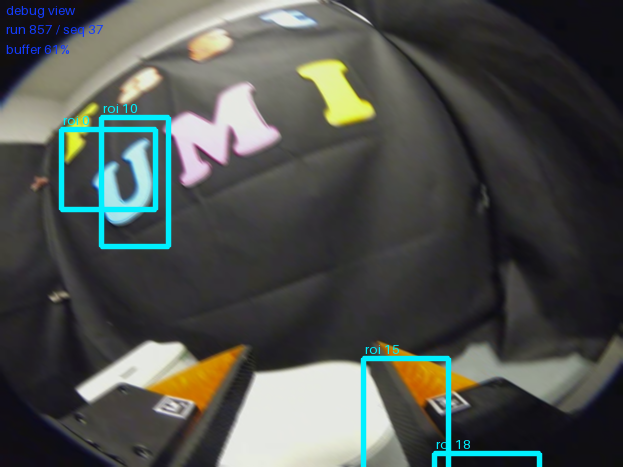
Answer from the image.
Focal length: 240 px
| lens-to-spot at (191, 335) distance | 74.6 centimeters |
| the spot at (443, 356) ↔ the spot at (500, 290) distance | 35.9 centimeters |
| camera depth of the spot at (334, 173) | 69.7 centimeters |
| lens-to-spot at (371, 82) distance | 66.9 centimeters |
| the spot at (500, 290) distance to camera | 68.7 centimeters |
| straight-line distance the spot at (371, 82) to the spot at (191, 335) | 123.0 centimeters |
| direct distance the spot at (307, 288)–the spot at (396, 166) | 51.4 centimeters |
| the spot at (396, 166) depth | 69.1 centimeters |
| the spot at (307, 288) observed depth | 72.4 centimeters |
